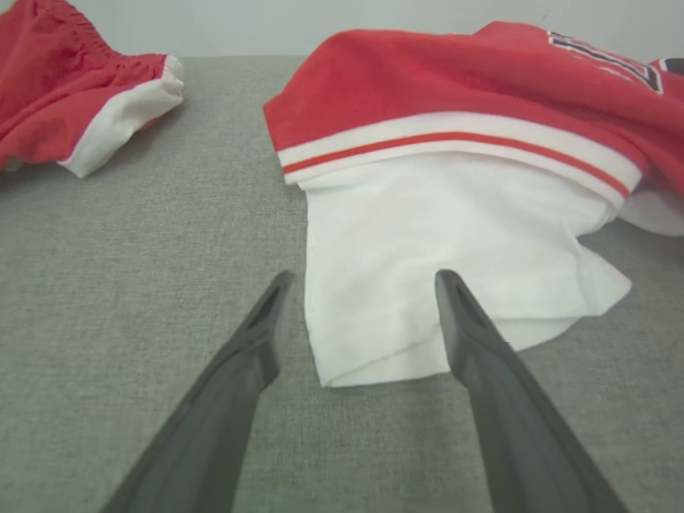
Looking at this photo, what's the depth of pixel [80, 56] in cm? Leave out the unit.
21.1
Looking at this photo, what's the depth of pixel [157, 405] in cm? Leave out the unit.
12.0
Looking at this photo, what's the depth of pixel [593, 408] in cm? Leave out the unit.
11.2
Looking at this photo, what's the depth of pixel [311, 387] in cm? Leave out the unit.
12.2
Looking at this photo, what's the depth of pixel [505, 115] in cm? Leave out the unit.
14.3
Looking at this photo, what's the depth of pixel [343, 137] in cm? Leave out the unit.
16.3
